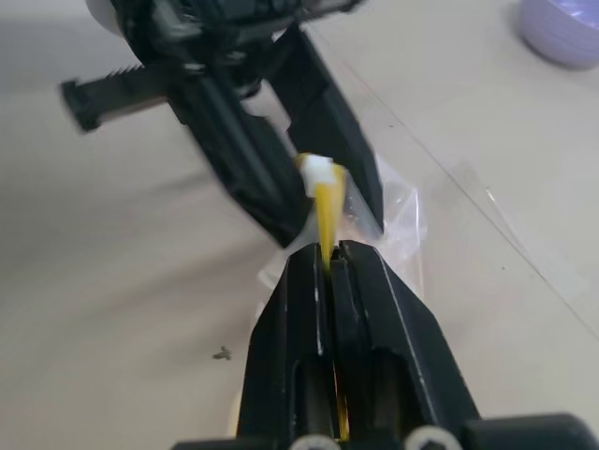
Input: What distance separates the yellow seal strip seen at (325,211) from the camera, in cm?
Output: Approx. 10.5 cm
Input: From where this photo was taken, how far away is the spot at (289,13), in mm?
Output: Approx. 126 mm
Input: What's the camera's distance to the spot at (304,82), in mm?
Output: Approx. 143 mm
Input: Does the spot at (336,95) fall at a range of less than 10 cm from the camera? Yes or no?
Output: No
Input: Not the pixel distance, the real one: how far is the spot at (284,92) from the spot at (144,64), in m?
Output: Approx. 0.055 m
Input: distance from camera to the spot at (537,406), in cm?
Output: Approx. 20.1 cm
